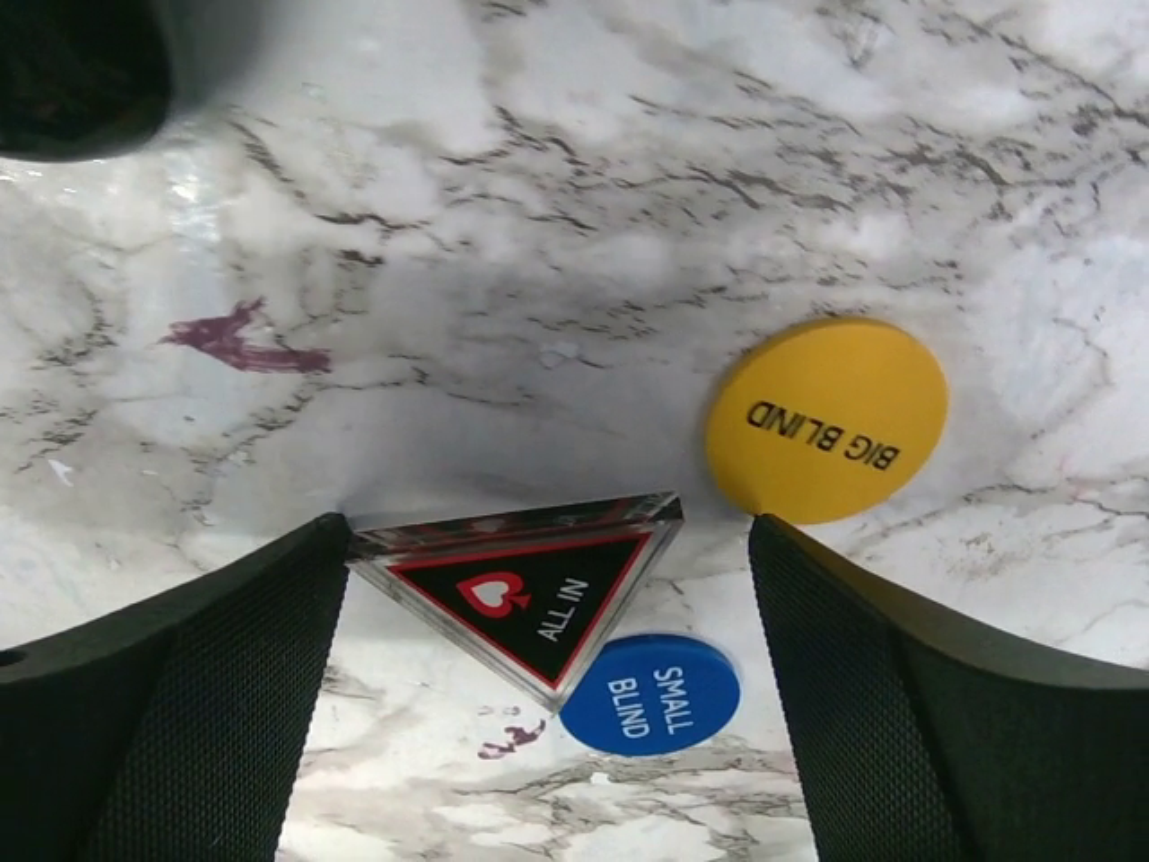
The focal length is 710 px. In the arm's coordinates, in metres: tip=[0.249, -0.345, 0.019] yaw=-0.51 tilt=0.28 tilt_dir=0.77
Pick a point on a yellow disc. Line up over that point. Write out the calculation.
Yellow disc: pixel (828, 417)
Where the gripper would land: (548, 528)
Error right in the picture ~ 0.056 m
Error up in the picture ~ 0.025 m
Picture right, in the arm's axes = (cos(yaw), sin(yaw)) = (cos(-0.51), sin(-0.51)) = (0.873, -0.488)
Picture up, in the arm's axes = (-sin(yaw), cos(yaw)) = (0.488, 0.873)
Move = error right * picture right + error up * picture up = 0.056 * (0.873, -0.488) + 0.025 * (0.488, 0.873) = (0.061, -0.006) m
New position = tip + move = (0.249, -0.345) + (0.061, -0.006) = (0.310, -0.351) m
Length of the move = sqrt(0.061**2 + (-0.006)**2) = 0.061 m
Lined up before the move (within 0.02 m)? 0.061 >= 0.02, so no
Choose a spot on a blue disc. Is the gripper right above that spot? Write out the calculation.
Blue disc: pixel (656, 692)
Where the gripper would land: (548, 528)
Error right in the picture ~ 0.027 m
Error up in the picture ~ -0.061 m
Picture right, in the arm's axes = (cos(yaw), sin(yaw)) = (cos(-0.51), sin(-0.51)) = (0.873, -0.488)
Picture up, in the arm's axes = (-sin(yaw), cos(yaw)) = (0.488, 0.873)
Move = error right * picture right + error up * picture up = 0.027 * (0.873, -0.488) + (-0.061) * (0.488, 0.873) = (-0.006, -0.066) m
New position = tip + move = (0.249, -0.345) + (-0.006, -0.066) = (0.243, -0.411) m
Length of the move = sqrt((-0.006)**2 + (-0.066)**2) = 0.066 m
Lined up (within 0.02 m)? 0.066 >= 0.02, so no
